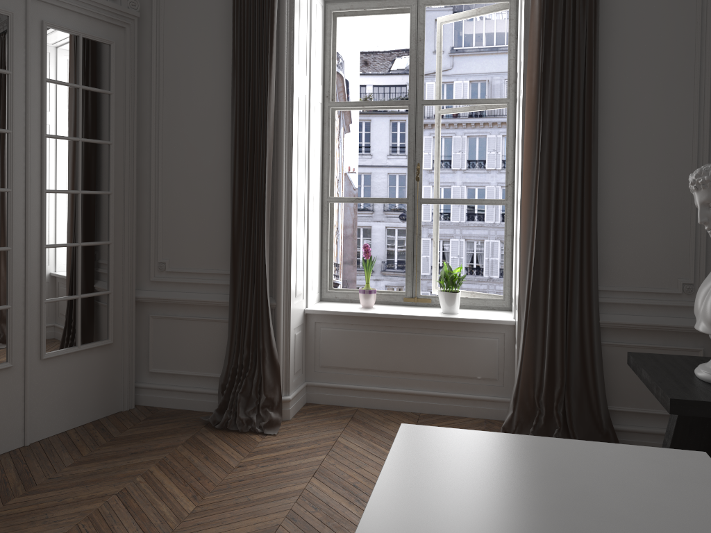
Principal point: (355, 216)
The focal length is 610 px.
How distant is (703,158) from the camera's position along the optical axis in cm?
356

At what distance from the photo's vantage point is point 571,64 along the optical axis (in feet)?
11.9

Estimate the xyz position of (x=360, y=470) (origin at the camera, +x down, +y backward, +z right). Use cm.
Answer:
(139, -335, 2)

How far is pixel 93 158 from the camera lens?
157 inches

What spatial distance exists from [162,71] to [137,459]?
2.54m

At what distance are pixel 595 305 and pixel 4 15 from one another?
3.78 m

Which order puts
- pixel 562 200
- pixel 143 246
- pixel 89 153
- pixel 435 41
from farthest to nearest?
pixel 435 41 → pixel 143 246 → pixel 89 153 → pixel 562 200

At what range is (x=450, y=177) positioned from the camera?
741cm

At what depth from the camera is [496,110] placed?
7.25 m

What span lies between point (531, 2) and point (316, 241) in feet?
7.31

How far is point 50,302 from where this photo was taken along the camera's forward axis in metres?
3.74

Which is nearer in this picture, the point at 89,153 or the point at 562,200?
the point at 562,200

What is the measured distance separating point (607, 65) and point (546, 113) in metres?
0.48

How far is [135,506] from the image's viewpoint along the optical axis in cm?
292

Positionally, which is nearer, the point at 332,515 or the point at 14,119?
the point at 332,515

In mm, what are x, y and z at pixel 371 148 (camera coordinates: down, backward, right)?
(-841, -7533, 200)

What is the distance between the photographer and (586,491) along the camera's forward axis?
1.54 metres

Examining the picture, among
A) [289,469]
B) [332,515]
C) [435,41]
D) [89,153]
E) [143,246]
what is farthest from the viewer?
[435,41]

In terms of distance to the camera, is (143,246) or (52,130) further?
(143,246)

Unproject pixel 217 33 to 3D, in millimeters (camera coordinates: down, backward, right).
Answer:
(-1258, -4216, -947)

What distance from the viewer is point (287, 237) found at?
4117 millimetres

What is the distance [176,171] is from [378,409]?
2200 mm

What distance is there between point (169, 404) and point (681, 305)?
339cm
